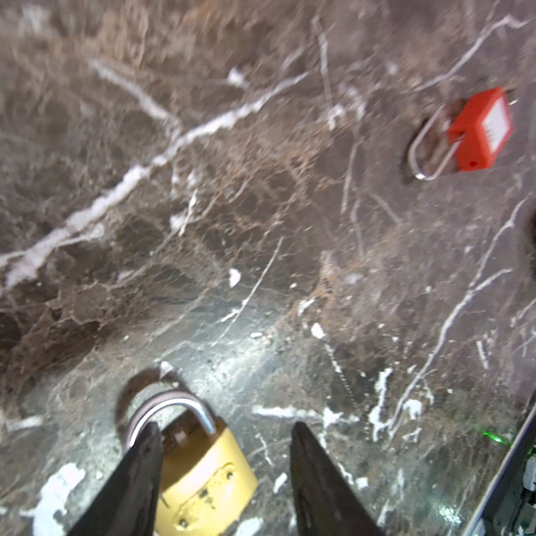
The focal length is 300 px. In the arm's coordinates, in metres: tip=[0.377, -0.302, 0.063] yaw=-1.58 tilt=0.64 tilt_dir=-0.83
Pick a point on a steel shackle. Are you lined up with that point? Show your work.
Steel shackle: at (174, 397)
Spot straight below the gripper: (176, 390)
Error right in the image ≈ -0.001 m
Error up in the image ≈ -0.003 m
Image right, in the arm's axes = (cos(yaw), sin(yaw)) = (cos(-1.58), sin(-1.58)) = (-0.009, -1.000)
Image up, in the arm's axes = (-sin(yaw), cos(yaw)) = (1.000, -0.009)
Move = error right × image right + error up × image up = -0.001 × (-0.009, -1.000) + (-0.003) × (1.000, -0.009) = (-0.003, 0.001) m
New position = tip + move = (0.377, -0.302) + (-0.003, 0.001) = (0.374, -0.301) m
Length of the move = √((-0.003)² + 0.001²) = 0.003 m
Lined up (within 0.02 m)? 0.003 < 0.02, so yes
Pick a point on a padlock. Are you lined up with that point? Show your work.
Padlock: at (210, 483)
Spot straight below the gripper: (176, 390)
Error right in the image ≈ 0.014 m
Error up in the image ≈ -0.041 m
Image right, in the arm's axes = (cos(yaw), sin(yaw)) = (cos(-1.58), sin(-1.58)) = (-0.009, -1.000)
Image up, in the arm's axes = (-sin(yaw), cos(yaw)) = (1.000, -0.009)
Move = error right × image right + error up × image up = 0.014 × (-0.009, -1.000) + (-0.041) × (1.000, -0.009) = (-0.041, -0.014) m
New position = tip + move = (0.377, -0.302) + (-0.041, -0.014) = (0.336, -0.316) m
Length of the move = √((-0.041)² + (-0.014)²) = 0.043 m
Lined up (within 0.02 m)? 0.043 ≥ 0.02, so no
